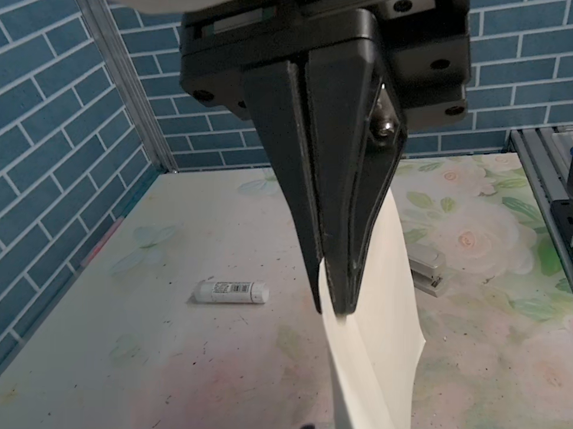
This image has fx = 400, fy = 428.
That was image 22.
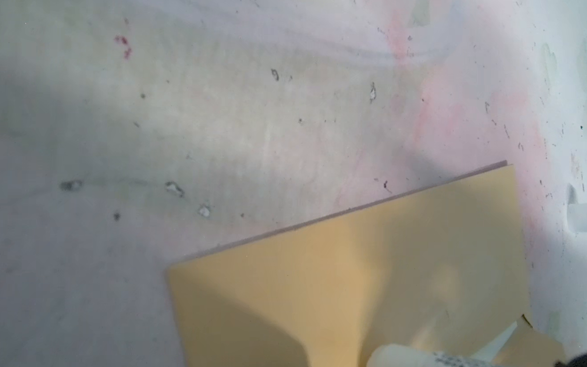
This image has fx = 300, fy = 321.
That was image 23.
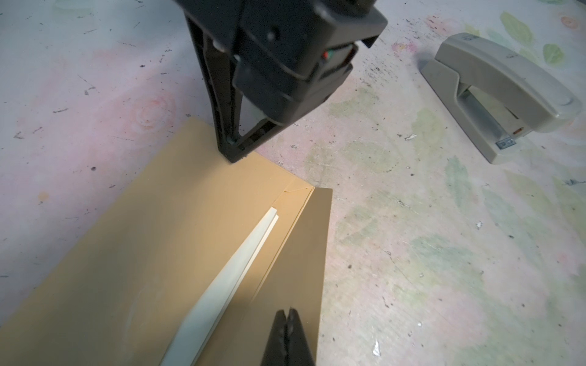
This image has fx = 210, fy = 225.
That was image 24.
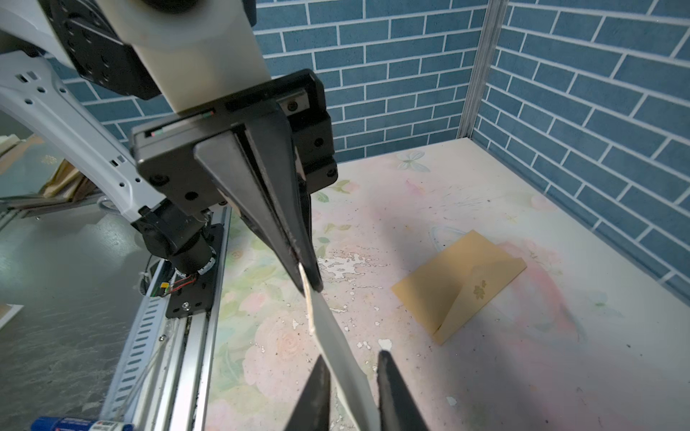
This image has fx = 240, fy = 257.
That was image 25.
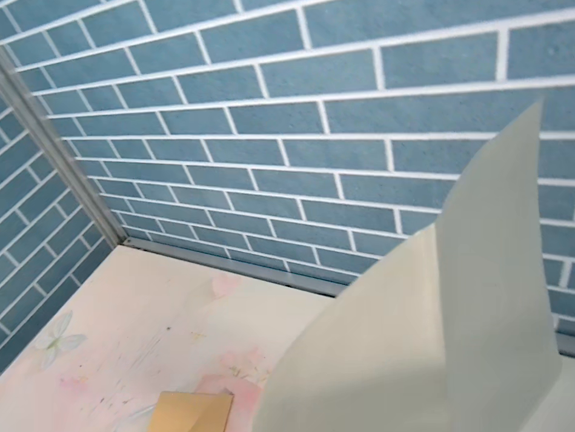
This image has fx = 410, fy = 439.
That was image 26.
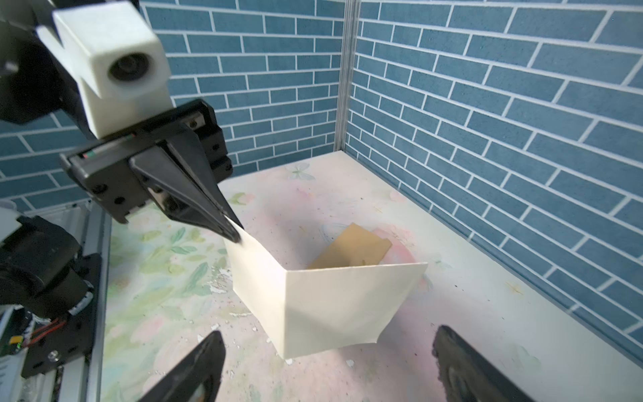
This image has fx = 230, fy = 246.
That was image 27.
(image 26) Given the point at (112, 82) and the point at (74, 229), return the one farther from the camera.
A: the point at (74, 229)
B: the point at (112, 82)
A: the point at (74, 229)
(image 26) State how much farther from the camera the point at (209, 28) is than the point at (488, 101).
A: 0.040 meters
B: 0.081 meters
B: 0.081 meters
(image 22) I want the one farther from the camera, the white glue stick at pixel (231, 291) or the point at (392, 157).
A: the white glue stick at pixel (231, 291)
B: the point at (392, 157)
A: the white glue stick at pixel (231, 291)
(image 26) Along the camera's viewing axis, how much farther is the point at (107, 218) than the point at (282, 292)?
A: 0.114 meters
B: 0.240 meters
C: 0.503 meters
B: 0.240 meters
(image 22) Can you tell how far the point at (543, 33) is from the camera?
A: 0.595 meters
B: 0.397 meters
A: 0.595 meters
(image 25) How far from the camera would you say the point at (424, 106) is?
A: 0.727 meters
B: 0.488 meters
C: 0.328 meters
A: 0.727 meters
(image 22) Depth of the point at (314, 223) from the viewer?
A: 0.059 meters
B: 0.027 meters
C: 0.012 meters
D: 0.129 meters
D: 0.129 meters
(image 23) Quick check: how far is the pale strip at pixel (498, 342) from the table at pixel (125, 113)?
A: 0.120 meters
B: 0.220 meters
B: 0.220 meters
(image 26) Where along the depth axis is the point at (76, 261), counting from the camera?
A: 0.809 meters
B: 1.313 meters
A: 0.809 meters
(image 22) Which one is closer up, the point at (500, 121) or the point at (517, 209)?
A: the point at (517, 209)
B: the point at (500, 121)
A: the point at (517, 209)
